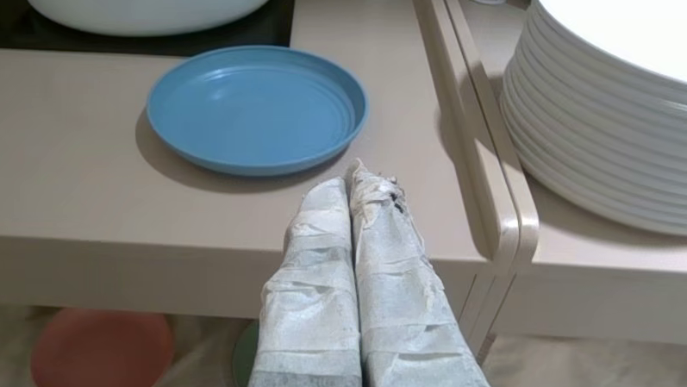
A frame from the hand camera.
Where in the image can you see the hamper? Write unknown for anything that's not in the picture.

unknown

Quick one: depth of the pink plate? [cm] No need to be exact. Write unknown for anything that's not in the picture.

76

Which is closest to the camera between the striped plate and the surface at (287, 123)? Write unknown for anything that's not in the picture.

unknown

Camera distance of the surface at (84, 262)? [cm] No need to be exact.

40

